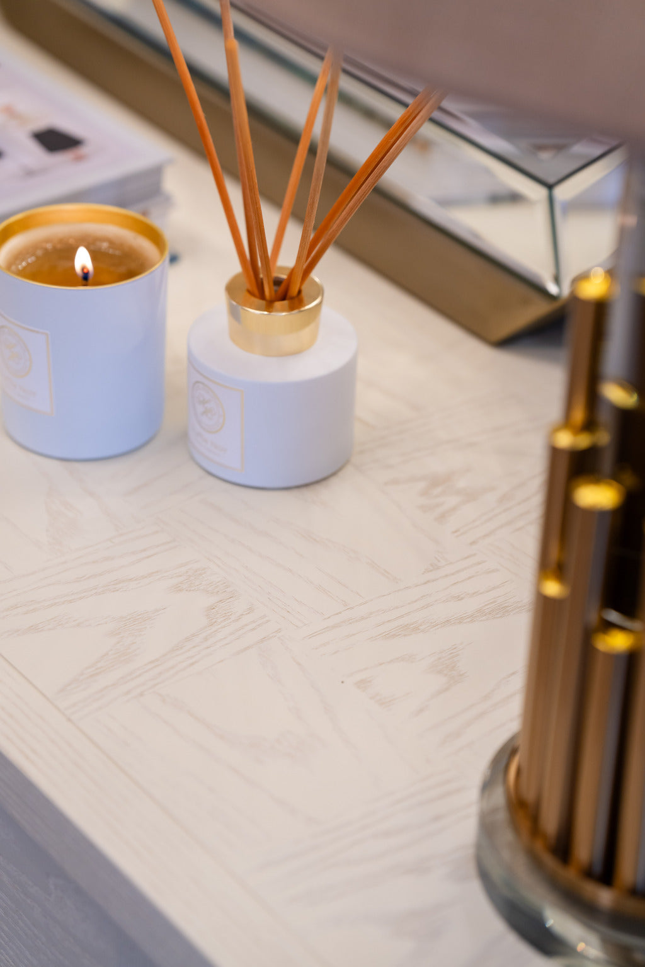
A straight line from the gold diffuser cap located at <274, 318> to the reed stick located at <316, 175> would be 62 millimetres long.
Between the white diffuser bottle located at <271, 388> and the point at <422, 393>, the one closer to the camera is the white diffuser bottle located at <271, 388>.
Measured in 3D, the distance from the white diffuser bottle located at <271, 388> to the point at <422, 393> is 132 millimetres.
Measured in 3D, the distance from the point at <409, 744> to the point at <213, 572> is 119 millimetres.
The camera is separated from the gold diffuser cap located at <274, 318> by 682 millimetres.
